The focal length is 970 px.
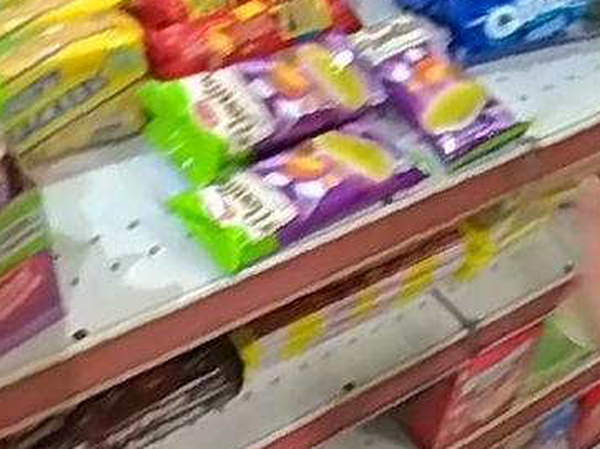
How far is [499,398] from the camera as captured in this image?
92.7cm

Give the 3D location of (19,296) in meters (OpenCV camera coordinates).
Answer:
(-0.137, 0.035, 0.475)

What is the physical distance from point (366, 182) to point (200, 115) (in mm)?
108

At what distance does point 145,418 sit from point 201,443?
0.154ft

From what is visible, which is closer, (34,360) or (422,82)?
(34,360)

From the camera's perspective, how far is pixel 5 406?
0.49 m

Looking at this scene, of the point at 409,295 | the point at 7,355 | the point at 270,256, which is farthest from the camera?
the point at 409,295

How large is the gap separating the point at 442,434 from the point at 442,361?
0.529 feet

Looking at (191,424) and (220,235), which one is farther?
(191,424)

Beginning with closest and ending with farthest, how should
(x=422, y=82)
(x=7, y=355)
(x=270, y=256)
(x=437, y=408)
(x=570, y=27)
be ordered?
1. (x=7, y=355)
2. (x=270, y=256)
3. (x=422, y=82)
4. (x=570, y=27)
5. (x=437, y=408)

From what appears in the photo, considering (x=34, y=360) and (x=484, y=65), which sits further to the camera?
(x=484, y=65)

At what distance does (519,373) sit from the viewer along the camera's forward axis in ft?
3.00

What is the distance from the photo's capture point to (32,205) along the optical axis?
45.6cm

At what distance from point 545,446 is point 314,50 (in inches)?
27.16

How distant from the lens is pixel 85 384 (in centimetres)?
51.8

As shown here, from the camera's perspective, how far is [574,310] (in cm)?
56.6

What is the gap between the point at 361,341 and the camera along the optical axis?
30.46 inches

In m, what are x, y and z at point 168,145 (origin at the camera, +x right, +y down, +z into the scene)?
(-0.081, -0.049, 0.606)

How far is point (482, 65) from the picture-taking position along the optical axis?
70.4 cm

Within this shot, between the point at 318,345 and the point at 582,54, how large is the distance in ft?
0.96

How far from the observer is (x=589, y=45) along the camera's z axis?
722mm

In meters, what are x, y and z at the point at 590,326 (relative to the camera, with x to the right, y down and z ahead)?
(0.166, 0.058, 0.551)

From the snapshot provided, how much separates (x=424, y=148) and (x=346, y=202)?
77 millimetres
